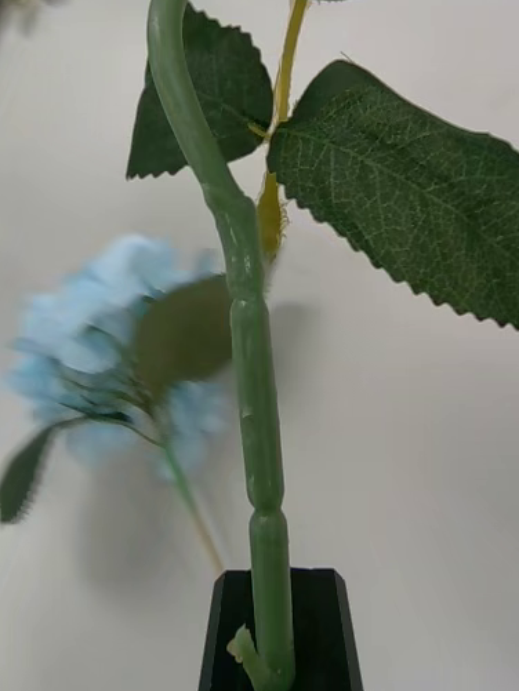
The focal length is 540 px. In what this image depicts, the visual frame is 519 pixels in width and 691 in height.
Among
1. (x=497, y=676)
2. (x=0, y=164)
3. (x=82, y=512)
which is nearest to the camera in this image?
(x=497, y=676)

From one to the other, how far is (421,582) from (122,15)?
502 mm

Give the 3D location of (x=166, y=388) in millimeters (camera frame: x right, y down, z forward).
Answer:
(-57, 26, 335)

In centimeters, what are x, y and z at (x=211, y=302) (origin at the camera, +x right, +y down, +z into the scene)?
(-2.7, -2.5, 31.0)

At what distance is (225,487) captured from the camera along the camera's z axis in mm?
327

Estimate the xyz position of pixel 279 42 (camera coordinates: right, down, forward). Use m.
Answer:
(0.014, -0.212, 0.366)

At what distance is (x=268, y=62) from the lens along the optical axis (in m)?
0.371

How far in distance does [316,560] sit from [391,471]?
63mm

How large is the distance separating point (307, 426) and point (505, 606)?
0.412 feet

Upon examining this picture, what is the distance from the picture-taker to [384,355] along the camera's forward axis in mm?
289

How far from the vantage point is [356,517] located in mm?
282

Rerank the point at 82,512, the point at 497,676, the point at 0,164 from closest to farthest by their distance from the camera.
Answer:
1. the point at 497,676
2. the point at 82,512
3. the point at 0,164

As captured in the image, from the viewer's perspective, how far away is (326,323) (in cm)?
31.1

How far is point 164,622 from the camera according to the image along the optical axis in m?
0.334

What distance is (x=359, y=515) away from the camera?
0.925 ft

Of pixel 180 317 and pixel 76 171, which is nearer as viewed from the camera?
pixel 180 317

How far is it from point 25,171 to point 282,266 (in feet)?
1.026

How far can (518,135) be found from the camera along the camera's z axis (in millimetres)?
270

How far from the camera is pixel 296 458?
1.006 ft

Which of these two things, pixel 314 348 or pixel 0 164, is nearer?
pixel 314 348

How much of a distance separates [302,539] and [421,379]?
107 millimetres

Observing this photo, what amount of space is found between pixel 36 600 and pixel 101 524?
81 mm
